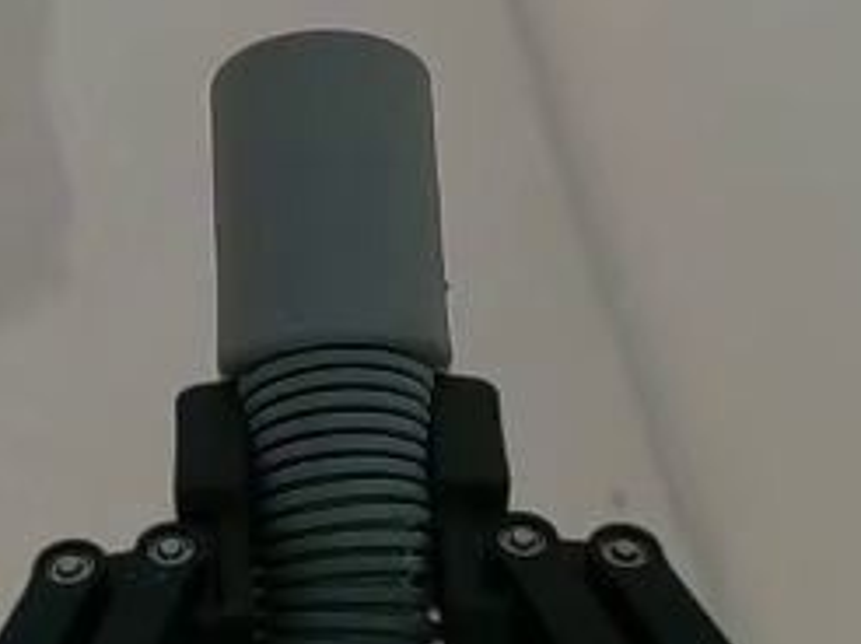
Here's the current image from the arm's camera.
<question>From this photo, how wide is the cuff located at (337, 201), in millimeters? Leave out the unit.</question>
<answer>28</answer>
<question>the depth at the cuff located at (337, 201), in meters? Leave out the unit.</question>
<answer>0.166</answer>
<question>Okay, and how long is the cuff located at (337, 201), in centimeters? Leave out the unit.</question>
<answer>3.9</answer>
